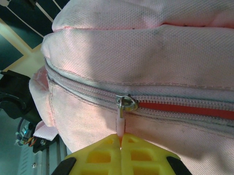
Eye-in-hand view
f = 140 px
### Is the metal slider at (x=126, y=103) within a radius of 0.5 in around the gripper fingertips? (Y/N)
N.

